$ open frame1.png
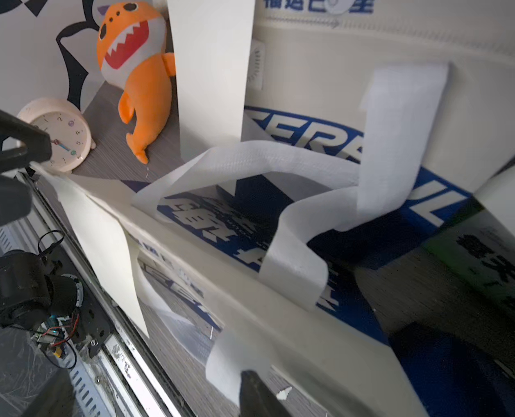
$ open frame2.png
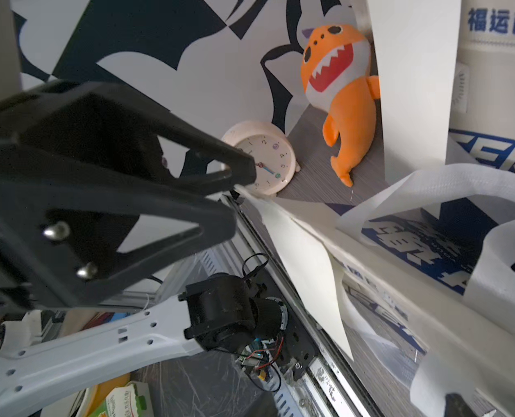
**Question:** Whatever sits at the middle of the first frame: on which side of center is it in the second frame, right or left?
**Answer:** right

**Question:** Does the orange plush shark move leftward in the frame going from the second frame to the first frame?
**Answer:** yes

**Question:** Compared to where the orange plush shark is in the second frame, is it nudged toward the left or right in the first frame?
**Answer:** left

